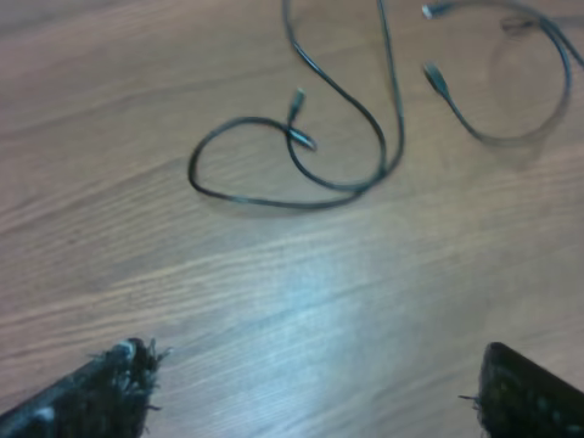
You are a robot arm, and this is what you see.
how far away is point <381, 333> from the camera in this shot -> 356 millimeters.
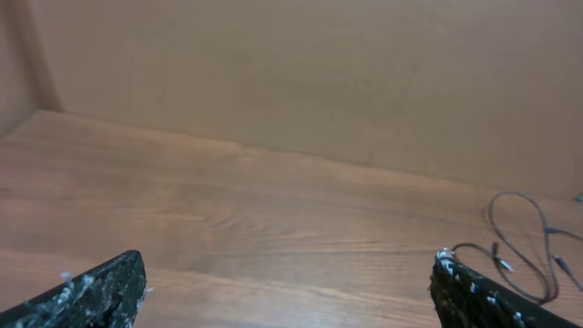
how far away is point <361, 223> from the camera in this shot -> 669 millimeters.
